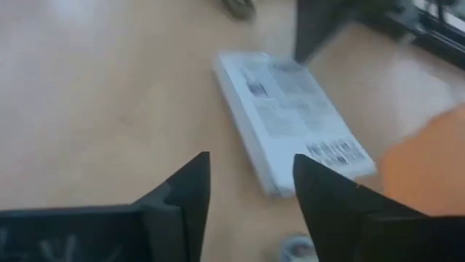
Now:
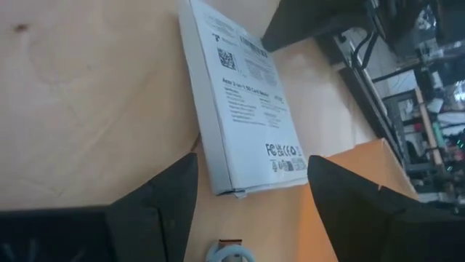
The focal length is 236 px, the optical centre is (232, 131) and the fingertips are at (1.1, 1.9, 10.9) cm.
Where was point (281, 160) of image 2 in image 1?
[329, 157]
